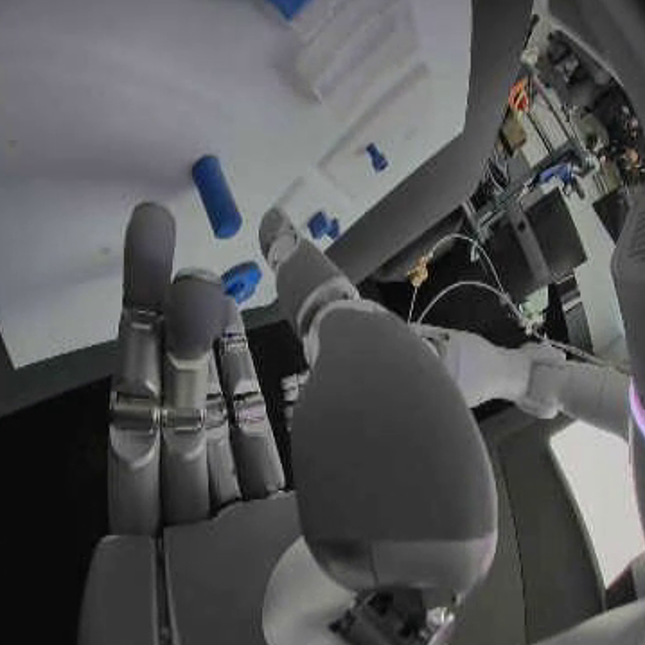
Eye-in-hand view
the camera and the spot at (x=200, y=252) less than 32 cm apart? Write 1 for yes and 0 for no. 1
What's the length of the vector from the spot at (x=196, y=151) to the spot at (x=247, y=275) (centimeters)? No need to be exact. About 15 cm
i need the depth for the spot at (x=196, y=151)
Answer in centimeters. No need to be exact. About 11 cm
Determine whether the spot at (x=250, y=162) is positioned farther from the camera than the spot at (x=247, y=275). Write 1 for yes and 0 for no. 0
